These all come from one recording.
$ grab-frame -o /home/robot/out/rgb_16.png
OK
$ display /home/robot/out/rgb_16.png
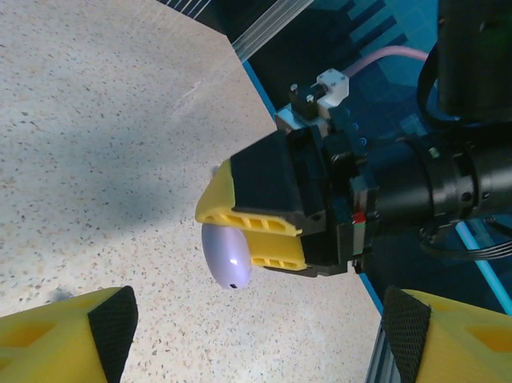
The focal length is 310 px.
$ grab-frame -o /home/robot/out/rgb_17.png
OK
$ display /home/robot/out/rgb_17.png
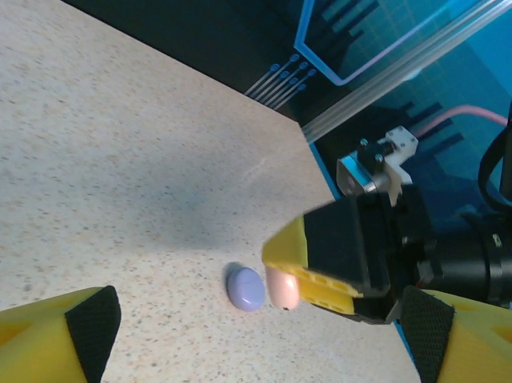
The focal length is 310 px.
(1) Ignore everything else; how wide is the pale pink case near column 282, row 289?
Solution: 2.0 centimetres.
